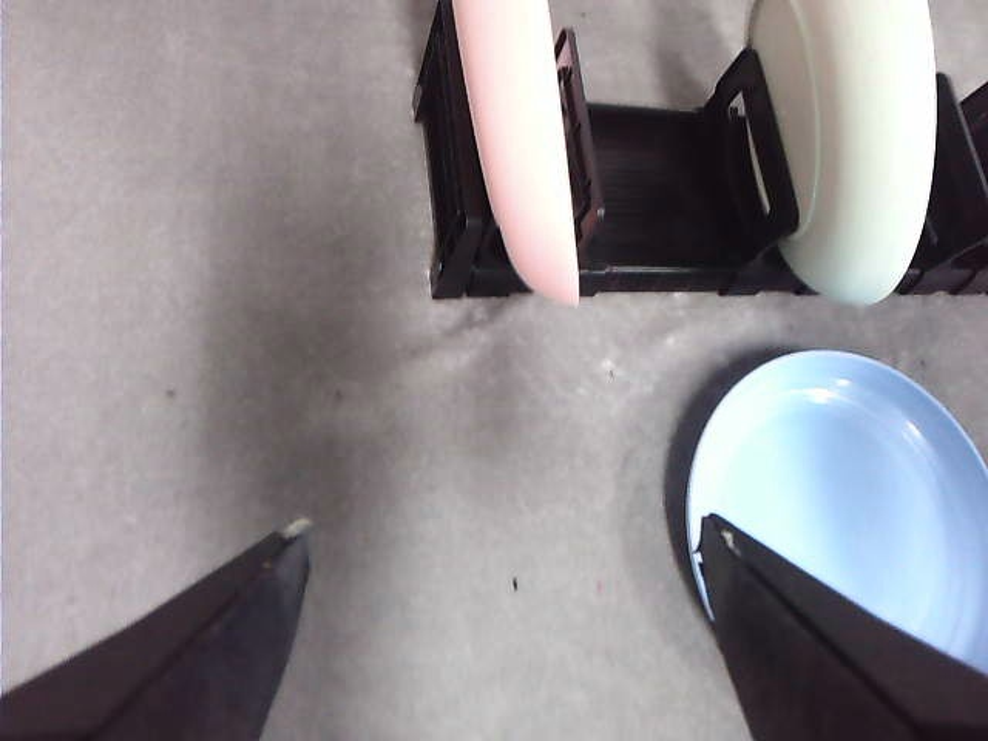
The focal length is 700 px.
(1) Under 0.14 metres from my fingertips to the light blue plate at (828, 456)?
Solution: No
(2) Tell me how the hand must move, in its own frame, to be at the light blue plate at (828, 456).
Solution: 0.181 metres to the right, 0.113 metres down, 0.250 metres forward
